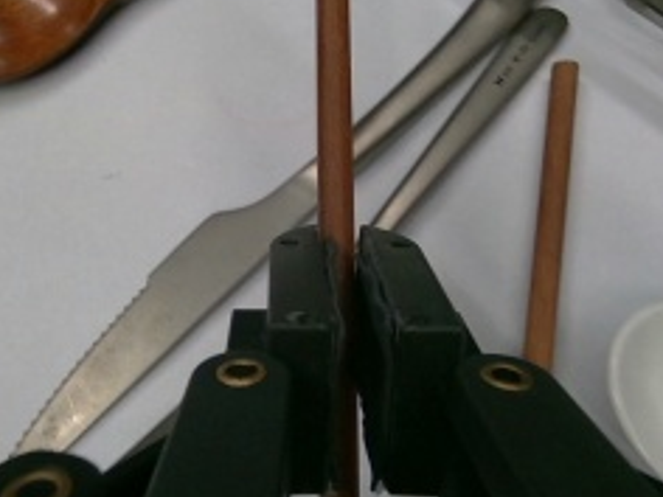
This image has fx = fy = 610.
Locate a steel knife and estimate the distance from the camera (inches).
Answer: (245, 242), 6.5 inches
